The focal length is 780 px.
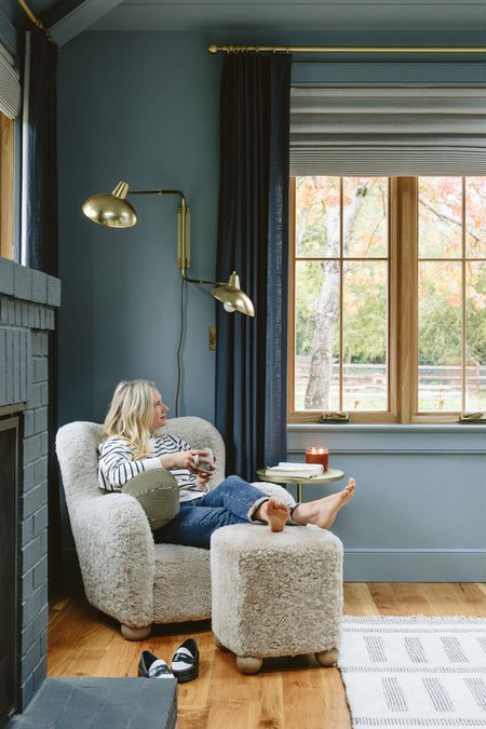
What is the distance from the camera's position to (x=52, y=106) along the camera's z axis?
3564 millimetres

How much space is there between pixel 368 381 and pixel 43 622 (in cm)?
226

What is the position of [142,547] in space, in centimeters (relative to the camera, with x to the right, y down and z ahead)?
(-38, 68, 290)

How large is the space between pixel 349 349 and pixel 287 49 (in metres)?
1.49

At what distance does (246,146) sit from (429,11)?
106 cm

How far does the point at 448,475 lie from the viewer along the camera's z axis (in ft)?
12.6

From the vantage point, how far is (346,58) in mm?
3787

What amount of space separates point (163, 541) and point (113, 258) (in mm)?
1448

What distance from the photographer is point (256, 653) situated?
2598 mm

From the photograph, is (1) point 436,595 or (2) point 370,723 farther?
(1) point 436,595

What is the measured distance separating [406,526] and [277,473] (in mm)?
849

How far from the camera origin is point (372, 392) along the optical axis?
3.96 metres

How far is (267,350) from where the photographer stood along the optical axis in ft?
12.2

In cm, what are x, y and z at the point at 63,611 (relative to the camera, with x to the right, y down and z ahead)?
(-77, 106, 334)

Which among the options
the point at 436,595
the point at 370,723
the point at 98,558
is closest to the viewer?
the point at 370,723

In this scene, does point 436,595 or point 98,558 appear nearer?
point 98,558

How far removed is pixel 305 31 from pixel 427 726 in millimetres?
3105

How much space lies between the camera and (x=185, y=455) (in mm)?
3180

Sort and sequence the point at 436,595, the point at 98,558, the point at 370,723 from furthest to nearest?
the point at 436,595
the point at 98,558
the point at 370,723

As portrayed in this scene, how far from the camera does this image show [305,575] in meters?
2.61

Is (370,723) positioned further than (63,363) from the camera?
No

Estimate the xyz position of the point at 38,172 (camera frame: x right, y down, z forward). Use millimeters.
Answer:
(-883, -829, 3350)

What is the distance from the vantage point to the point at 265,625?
102 inches
